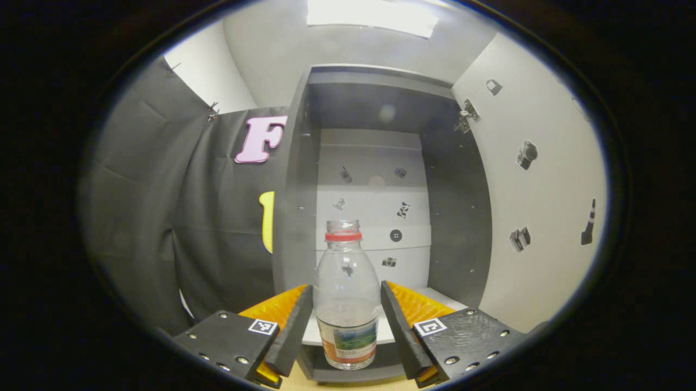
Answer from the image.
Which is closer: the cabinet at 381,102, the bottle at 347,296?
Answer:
the bottle
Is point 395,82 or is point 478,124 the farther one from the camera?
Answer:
point 395,82
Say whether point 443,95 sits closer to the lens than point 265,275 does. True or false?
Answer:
true
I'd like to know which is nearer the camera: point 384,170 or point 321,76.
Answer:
point 321,76
